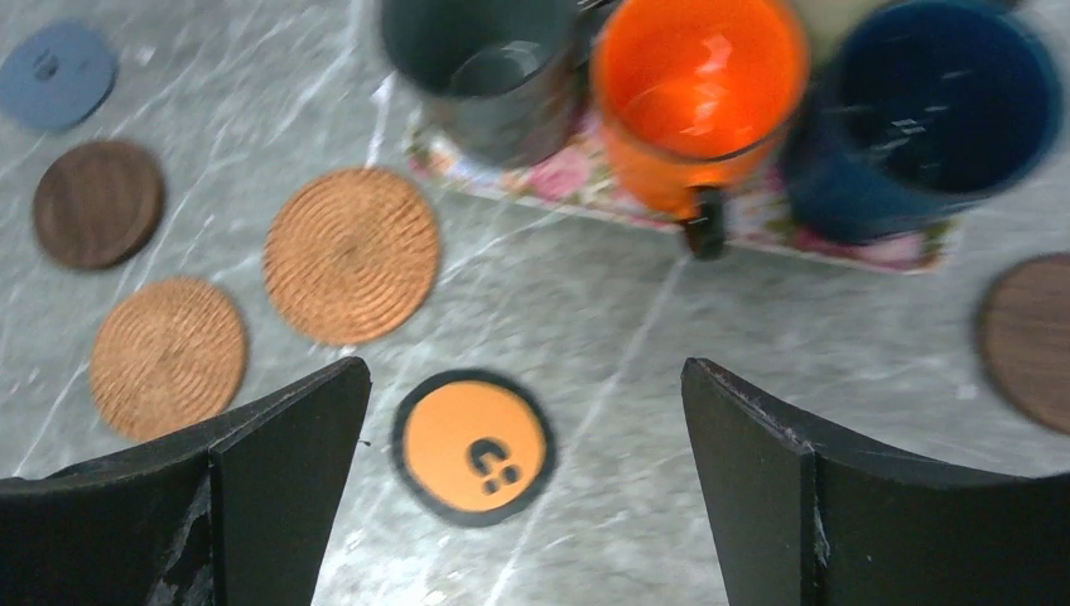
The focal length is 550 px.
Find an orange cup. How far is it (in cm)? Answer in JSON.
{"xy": [700, 62], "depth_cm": 26.2}
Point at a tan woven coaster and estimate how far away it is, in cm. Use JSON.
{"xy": [351, 246], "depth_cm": 32.2}
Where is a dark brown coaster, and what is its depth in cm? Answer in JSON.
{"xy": [99, 198], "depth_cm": 34.8}
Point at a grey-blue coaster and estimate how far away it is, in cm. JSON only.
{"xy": [57, 72], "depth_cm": 37.6}
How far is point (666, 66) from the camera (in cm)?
27.0
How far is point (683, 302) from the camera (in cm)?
29.8
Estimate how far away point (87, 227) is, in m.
0.345
